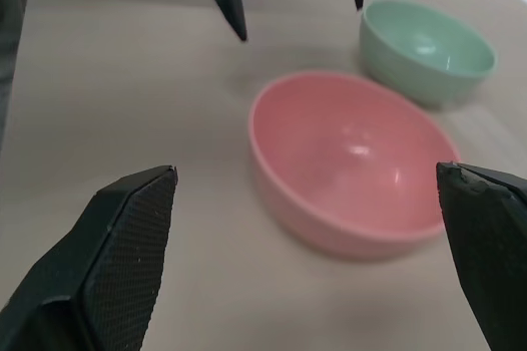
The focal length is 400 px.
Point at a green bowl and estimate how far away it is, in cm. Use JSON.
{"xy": [415, 41], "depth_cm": 42.5}
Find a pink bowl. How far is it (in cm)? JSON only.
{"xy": [347, 154], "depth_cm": 28.9}
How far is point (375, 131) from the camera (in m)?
0.295
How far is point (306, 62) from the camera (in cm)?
37.7
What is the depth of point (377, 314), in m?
0.213
